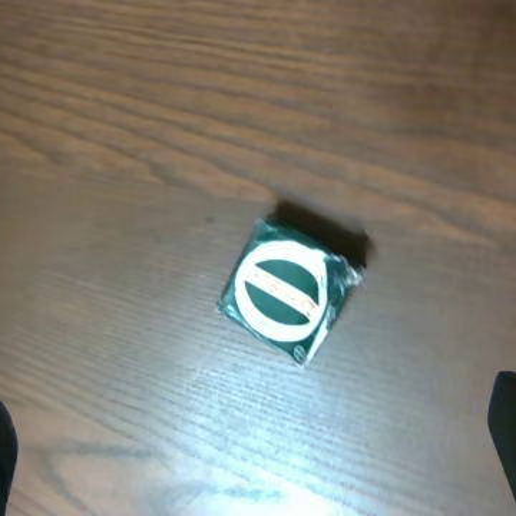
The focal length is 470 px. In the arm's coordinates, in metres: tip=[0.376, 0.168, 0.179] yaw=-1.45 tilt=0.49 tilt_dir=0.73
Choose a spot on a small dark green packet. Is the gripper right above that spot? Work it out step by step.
Small dark green packet: pixel (293, 280)
Spot straight below the gripper: (325, 314)
Error right in the picture ≈ -0.018 m
Error up in the picture ≈ 0.017 m
Picture right, in the arm's axes = (cos(yaw), sin(yaw)) = (cos(-1.45), sin(-1.45)) = (0.121, -0.993)
Picture up, in the arm's axes = (-sin(yaw), cos(yaw)) = (0.993, 0.121)
Move = error right × picture right + error up × picture up = -0.018 × (0.121, -0.993) + 0.017 × (0.993, 0.121) = (0.015, 0.020) m
Goal = tip + move = (0.376, 0.168) + (0.015, 0.020) = (0.391, 0.188) m
Length of the move = √(0.015² + 0.020²) = 0.025 m
Lined up (within 0.02 m)? 0.025 ≥ 0.02, so no
